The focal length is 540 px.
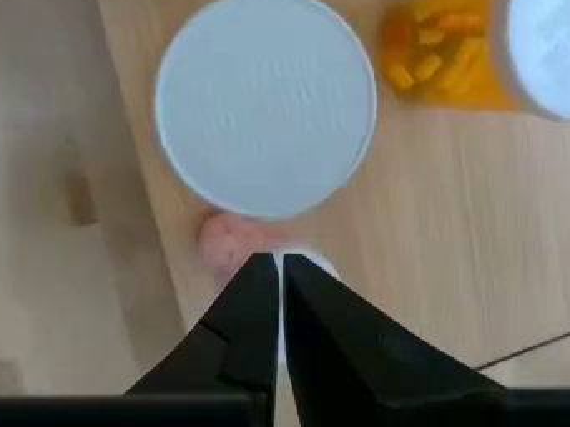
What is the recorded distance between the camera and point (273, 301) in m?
0.082

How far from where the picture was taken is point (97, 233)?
0.205 meters

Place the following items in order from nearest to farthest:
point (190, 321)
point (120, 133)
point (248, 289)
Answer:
point (248, 289), point (190, 321), point (120, 133)

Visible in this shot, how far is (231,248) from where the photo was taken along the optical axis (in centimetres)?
17.6

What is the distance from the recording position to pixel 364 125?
0.109 metres

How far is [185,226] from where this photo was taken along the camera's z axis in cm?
17.0

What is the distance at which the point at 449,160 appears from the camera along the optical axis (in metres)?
0.196

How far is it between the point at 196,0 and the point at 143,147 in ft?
0.155

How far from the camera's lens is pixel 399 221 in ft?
0.637

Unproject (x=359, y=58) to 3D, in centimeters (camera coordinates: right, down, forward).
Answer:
(1.5, -3.1, 10.6)

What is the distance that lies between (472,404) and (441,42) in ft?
0.449

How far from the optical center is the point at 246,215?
0.105m

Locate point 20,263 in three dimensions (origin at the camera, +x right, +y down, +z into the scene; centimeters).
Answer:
(-10.2, 1.9, 19.9)

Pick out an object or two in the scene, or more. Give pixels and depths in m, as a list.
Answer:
- pink bottle (228,235): 0.174 m
- large white cap (266,98): 0.102 m

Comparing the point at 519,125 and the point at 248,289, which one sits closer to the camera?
the point at 248,289

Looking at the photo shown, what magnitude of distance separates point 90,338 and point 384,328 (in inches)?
6.69

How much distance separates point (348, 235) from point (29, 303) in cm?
12.6

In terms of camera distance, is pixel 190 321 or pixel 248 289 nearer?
pixel 248 289
